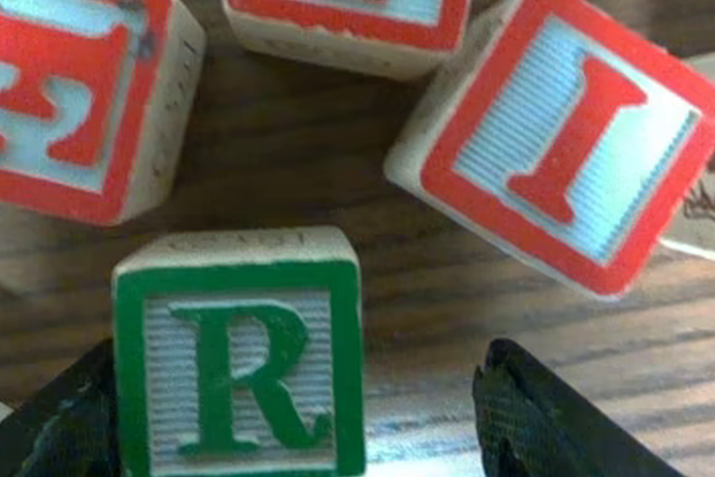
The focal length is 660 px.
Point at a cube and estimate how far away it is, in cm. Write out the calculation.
Position in the image: (554, 146)
Endpoints: (493, 244), (627, 29)
Size in the image = √((627 - 493)² + (244 - 29)²) = 253 px
Real size ≈ 3.1 cm
Distance from the camera = focal length · real size / size in the image = 660 · 3.1 / 253 = 8.1 cm
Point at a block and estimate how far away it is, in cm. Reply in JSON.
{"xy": [57, 47], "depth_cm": 7.8}
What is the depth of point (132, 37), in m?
0.079
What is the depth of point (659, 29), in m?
0.110
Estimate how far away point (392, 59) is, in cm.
8.9
